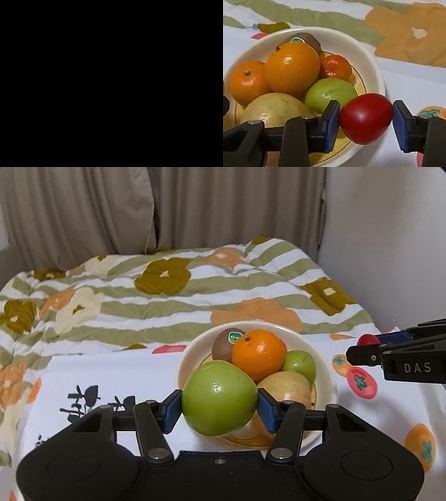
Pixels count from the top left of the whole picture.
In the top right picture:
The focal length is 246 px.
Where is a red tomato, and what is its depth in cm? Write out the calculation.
Location: (366, 123)
Edges: (347, 136), (385, 97)
Apparent size = √((385 - 347)² + (136 - 97)²) = 54 px
True size ≈ 3.0 cm
Depth = focal length × true size / apparent size = 246 × 3.0 / 54 = 13.7 cm
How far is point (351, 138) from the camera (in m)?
0.129
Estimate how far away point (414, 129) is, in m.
0.100
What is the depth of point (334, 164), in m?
0.191
